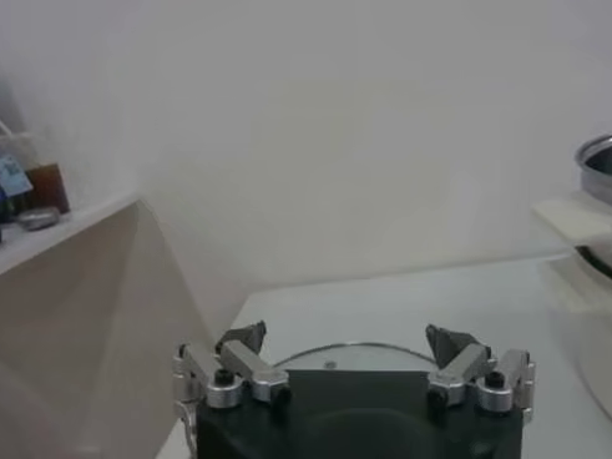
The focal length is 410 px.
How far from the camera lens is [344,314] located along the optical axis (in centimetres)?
55.9

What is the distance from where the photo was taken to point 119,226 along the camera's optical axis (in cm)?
71.7

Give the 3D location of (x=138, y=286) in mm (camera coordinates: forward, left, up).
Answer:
(750, 297, -101)

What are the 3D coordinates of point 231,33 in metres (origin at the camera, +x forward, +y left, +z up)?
(0.583, 0.104, 0.275)

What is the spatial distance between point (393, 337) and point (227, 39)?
0.46 m

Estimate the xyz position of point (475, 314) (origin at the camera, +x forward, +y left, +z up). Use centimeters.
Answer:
(49.8, -21.3, -10.7)

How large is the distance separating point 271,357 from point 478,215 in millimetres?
363

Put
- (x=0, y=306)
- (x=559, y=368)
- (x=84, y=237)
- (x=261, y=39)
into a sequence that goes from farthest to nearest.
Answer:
(x=0, y=306) > (x=84, y=237) > (x=261, y=39) > (x=559, y=368)

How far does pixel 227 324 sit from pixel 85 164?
357 mm

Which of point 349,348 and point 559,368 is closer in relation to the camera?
point 559,368

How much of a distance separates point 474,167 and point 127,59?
21.01 inches

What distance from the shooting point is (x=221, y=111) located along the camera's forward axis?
0.62 m

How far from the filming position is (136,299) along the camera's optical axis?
2.497ft

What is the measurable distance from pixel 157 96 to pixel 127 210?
0.20 meters

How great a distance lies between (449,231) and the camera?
61.4 centimetres

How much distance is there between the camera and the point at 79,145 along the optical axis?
26.81 inches

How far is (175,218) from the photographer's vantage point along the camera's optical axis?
69.2 cm

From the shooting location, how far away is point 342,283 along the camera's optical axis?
653 millimetres

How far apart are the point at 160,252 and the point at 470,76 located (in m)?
0.56

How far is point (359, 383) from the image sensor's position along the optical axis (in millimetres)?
161

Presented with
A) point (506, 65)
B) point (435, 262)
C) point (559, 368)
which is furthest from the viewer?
point (435, 262)

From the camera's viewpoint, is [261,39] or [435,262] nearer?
[261,39]

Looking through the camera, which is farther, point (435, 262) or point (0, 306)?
point (0, 306)
